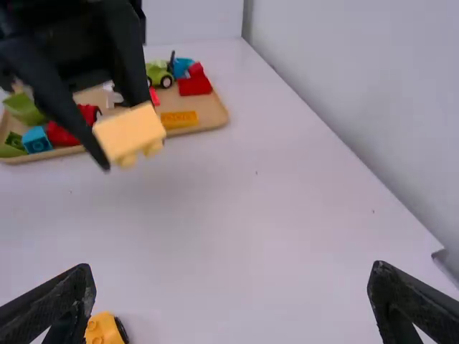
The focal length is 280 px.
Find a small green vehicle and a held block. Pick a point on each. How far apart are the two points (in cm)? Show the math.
Small green vehicle: at (159, 74), depth ≈ 56.7 cm
Held block: at (130, 133), depth ≈ 15.1 cm
Difference across the image ≈ 20.3 cm
Depth difference = 56.7 - 15.1 = 41.6 cm
Straight-line distance = √(difference across the image² + depth difference²) = √(20.3² + 41.6²) = 46.3 cm
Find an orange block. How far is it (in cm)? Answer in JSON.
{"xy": [180, 119], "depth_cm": 47.6}
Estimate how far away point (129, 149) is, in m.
0.150
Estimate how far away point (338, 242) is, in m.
0.355
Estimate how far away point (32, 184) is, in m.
0.391
